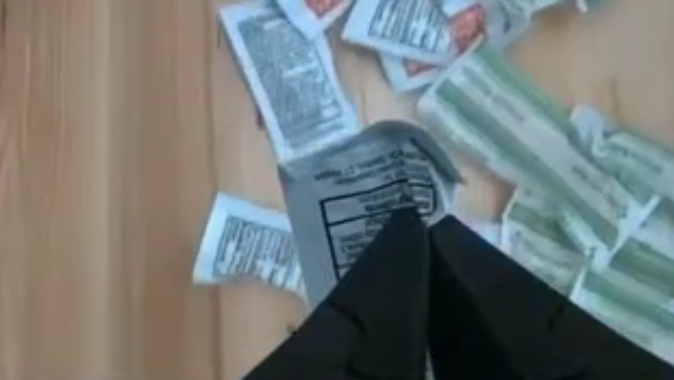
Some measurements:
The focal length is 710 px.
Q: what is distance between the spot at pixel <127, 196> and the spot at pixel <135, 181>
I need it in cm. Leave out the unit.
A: 0.6
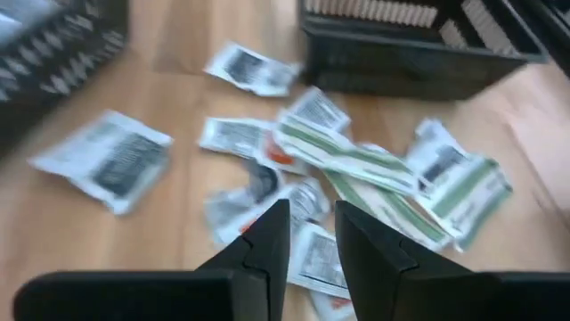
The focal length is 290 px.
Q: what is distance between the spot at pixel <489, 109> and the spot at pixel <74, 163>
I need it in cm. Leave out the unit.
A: 28.0
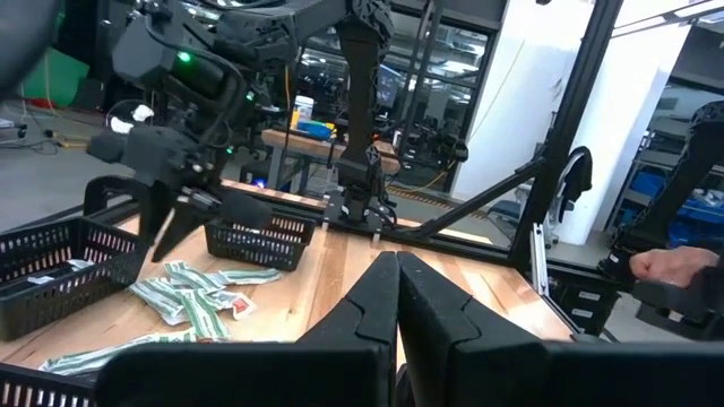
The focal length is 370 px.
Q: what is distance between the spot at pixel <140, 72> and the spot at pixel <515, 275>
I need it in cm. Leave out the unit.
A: 68.9
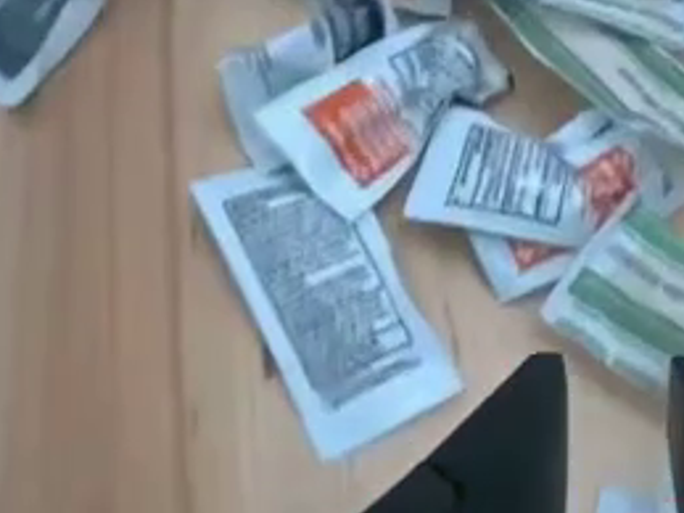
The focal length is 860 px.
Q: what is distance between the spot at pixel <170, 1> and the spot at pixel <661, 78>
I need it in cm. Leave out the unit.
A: 11.6
